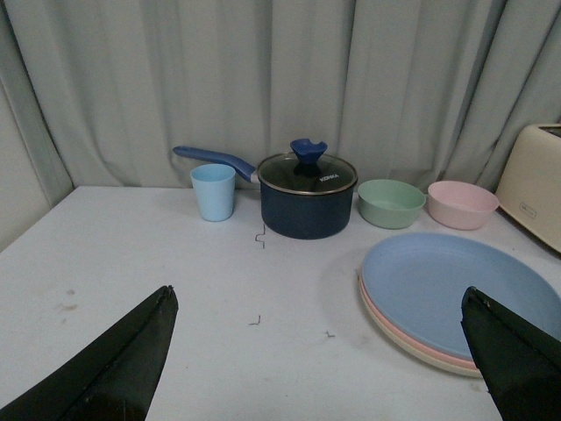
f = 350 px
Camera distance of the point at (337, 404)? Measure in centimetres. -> 33.7
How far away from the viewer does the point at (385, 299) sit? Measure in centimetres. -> 44.2
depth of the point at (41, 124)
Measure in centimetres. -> 61.3
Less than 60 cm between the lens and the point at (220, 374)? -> yes
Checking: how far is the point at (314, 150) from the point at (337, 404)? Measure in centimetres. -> 36.3
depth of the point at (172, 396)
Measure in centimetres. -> 34.1
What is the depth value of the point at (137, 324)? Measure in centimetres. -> 8.0
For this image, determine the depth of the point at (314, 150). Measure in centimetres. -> 55.9
